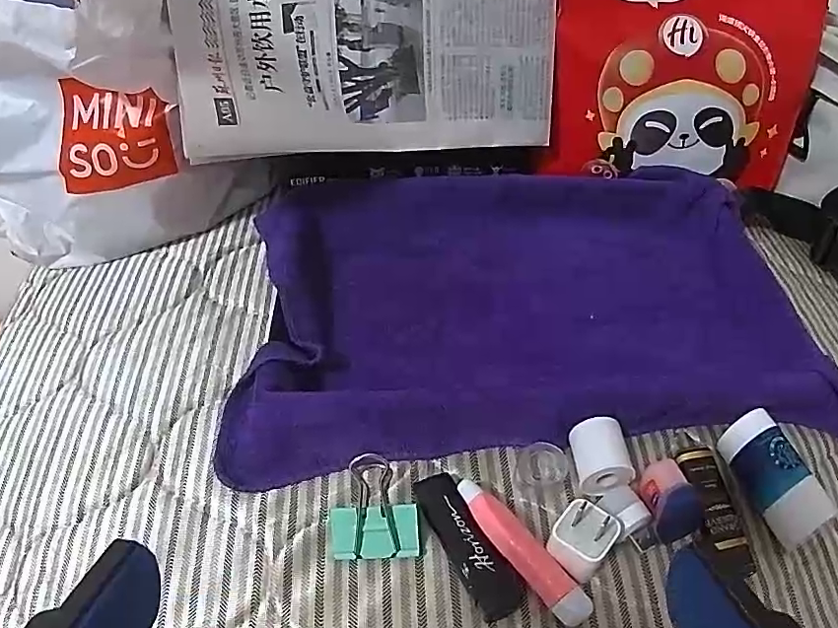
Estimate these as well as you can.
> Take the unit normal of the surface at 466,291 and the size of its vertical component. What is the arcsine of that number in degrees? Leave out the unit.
87
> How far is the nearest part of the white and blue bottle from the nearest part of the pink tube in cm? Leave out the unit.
10.5
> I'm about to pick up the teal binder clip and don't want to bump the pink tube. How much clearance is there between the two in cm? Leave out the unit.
2.3
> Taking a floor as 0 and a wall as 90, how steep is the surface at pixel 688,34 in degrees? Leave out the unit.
79
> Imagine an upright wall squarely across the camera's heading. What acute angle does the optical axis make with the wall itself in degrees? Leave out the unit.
47
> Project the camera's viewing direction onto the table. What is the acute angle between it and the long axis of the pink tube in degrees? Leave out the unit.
37
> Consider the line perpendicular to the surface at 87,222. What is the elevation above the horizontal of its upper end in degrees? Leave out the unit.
14
